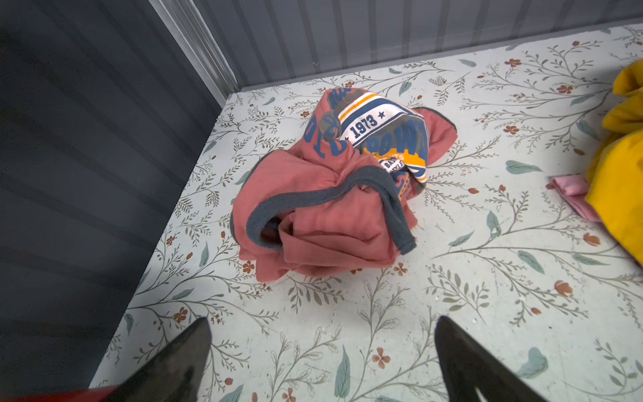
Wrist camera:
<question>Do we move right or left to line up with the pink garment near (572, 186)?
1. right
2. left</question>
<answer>1</answer>
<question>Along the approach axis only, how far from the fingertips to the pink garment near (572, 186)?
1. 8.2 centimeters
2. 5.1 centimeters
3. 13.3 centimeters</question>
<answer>3</answer>
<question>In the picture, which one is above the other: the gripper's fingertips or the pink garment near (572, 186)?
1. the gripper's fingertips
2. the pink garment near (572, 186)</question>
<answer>2</answer>
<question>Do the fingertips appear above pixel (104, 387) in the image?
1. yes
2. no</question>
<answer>1</answer>
